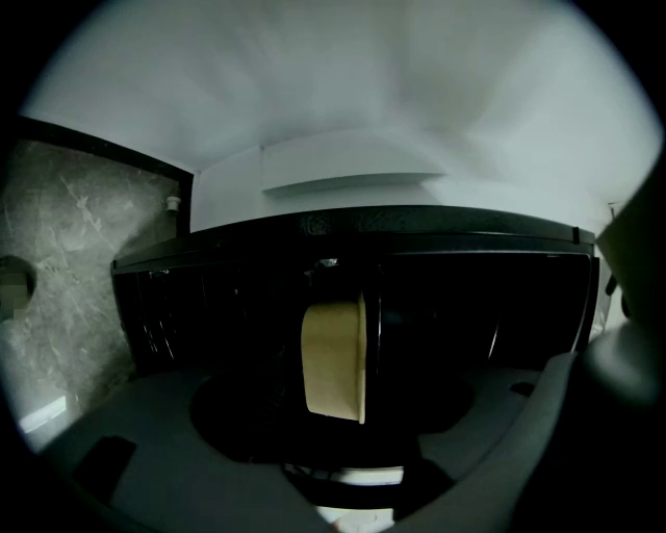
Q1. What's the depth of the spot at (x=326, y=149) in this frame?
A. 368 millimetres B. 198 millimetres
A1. A

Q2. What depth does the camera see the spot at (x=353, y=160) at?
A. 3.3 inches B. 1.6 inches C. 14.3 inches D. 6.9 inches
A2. C

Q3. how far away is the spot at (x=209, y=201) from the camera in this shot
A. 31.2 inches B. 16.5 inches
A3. B

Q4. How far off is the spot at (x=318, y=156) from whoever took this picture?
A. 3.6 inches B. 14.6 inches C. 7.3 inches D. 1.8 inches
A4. B

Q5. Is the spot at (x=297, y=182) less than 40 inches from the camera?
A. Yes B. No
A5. A

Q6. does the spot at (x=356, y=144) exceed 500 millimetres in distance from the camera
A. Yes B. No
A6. B

